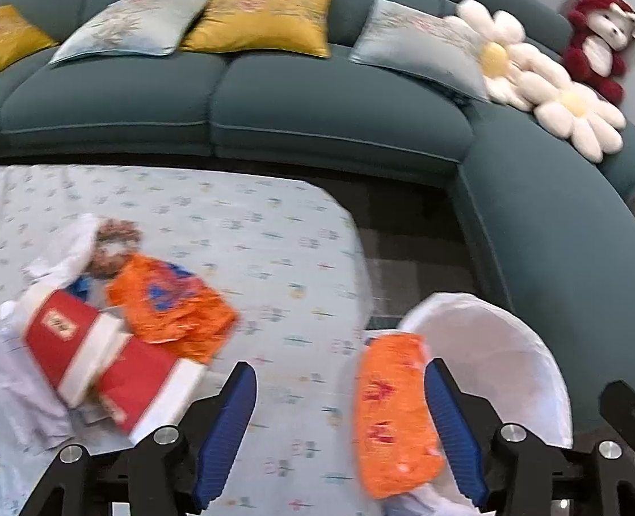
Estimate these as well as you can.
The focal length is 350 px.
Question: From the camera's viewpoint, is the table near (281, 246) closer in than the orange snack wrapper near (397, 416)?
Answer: no

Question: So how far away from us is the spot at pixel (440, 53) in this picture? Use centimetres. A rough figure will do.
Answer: 88 cm

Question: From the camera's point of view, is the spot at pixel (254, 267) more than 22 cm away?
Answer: yes

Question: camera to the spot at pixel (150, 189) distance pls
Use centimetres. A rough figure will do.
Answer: 43 cm

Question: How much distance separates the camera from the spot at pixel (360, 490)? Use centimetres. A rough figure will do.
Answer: 25 cm

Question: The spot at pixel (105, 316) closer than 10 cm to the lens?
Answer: no

